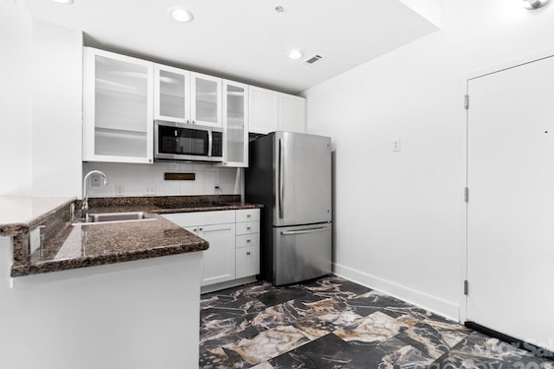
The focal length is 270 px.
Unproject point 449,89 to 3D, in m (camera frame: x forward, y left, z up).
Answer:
(2.27, -1.41, 0.78)

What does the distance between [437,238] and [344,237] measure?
41.0 inches

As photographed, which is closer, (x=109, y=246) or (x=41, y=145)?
(x=109, y=246)

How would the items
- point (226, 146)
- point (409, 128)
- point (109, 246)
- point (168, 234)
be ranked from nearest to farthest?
point (109, 246) < point (168, 234) < point (409, 128) < point (226, 146)

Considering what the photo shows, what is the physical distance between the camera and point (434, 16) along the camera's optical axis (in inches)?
88.8

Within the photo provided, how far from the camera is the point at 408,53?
2.56 metres

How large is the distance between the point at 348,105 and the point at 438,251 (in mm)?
1778

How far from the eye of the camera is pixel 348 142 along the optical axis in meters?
3.16

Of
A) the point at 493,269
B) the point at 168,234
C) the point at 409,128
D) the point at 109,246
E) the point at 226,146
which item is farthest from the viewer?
the point at 226,146

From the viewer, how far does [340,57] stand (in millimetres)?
2828

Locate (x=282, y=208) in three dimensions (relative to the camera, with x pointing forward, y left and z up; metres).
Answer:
(2.90, -0.06, -0.25)

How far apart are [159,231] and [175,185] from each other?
2.05m

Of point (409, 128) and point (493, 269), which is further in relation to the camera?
point (409, 128)

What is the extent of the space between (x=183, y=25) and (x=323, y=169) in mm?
1952

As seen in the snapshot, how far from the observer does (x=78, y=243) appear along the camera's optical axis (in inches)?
39.6

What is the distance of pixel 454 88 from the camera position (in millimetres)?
2235

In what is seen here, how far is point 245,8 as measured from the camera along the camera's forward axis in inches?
79.6

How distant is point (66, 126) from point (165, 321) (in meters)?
2.11

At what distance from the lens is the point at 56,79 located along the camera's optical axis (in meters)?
2.23

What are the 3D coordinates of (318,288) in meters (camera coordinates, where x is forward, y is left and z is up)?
(2.85, -0.43, -1.09)

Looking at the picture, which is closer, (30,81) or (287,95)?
(30,81)

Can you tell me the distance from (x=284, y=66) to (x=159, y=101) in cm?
138

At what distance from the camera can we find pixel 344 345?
184 cm
